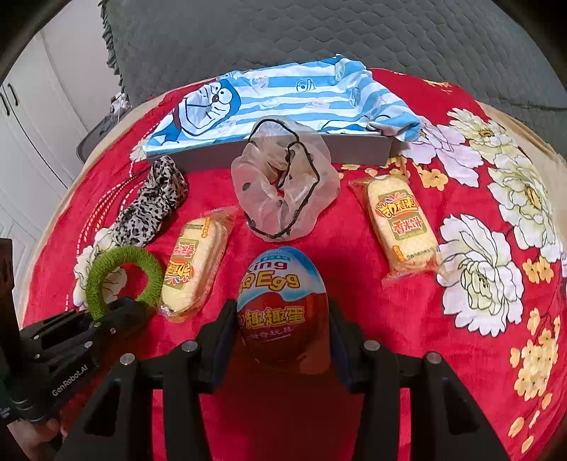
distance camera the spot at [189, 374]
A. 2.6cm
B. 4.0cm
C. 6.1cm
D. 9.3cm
C
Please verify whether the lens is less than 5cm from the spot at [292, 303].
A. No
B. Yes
A
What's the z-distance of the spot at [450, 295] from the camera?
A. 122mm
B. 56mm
A
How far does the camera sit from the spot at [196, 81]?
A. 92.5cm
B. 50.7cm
B
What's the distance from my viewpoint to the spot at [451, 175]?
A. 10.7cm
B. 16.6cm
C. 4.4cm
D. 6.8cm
B
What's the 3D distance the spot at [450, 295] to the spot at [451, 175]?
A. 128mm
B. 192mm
A
